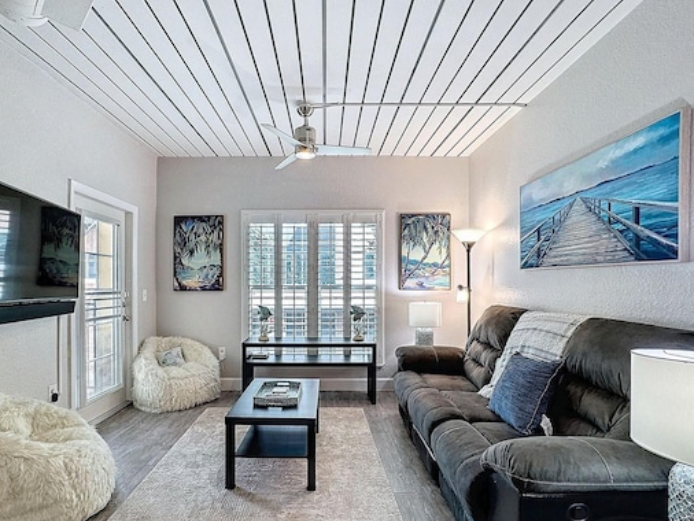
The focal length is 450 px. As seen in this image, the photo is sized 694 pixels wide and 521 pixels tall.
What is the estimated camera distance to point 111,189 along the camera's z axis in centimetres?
400

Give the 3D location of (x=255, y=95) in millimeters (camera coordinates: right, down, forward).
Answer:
(-681, -1216, 3358)

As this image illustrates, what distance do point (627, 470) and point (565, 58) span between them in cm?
245

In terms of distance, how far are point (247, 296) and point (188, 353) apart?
0.87m

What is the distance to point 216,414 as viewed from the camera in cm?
405

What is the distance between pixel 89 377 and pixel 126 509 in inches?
69.3

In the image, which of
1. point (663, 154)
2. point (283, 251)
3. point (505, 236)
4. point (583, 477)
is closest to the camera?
point (583, 477)

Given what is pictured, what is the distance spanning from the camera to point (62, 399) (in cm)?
321

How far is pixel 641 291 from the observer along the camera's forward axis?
236 cm

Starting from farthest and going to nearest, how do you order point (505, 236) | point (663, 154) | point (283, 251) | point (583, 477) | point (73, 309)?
point (283, 251)
point (505, 236)
point (73, 309)
point (663, 154)
point (583, 477)

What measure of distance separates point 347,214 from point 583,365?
10.4 feet

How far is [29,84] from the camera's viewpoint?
2.88 m

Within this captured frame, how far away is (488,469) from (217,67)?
2.75 meters

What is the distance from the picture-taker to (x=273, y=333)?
500cm

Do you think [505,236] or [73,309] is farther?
[505,236]

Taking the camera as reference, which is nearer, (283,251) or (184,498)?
(184,498)

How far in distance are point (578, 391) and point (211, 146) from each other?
392cm

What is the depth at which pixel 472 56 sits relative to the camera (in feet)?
9.44

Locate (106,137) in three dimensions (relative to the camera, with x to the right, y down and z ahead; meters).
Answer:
(-2.12, -1.07, 3.90)

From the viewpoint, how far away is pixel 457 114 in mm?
3877

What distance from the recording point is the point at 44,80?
3.03m

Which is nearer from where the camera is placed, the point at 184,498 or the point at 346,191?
the point at 184,498

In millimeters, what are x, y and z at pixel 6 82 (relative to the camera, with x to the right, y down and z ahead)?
(-2050, -1063, 2655)
